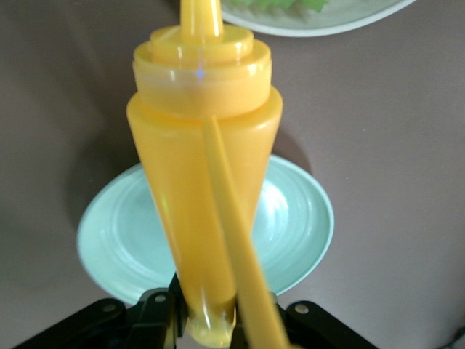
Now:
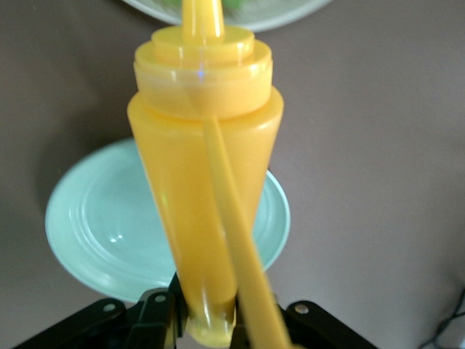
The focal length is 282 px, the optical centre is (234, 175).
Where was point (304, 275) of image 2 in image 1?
[331, 284]
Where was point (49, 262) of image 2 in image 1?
[76, 274]
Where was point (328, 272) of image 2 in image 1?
[355, 281]
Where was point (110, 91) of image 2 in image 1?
hidden
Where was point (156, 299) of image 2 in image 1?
on the gripper
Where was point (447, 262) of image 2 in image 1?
out of view
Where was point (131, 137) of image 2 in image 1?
hidden
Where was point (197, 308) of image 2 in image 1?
moved
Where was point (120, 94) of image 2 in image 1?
hidden
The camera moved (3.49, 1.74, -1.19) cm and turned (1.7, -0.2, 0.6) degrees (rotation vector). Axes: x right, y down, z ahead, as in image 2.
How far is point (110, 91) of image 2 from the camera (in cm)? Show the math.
In image 1: hidden, so can't triangulate
Estimated depth: about 18.9 cm
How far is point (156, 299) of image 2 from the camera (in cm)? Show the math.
In image 1: it moves with the camera, so can't triangulate
Estimated depth: about 11.5 cm
